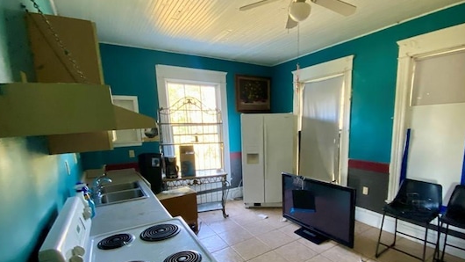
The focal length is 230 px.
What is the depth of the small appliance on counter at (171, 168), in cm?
339.5
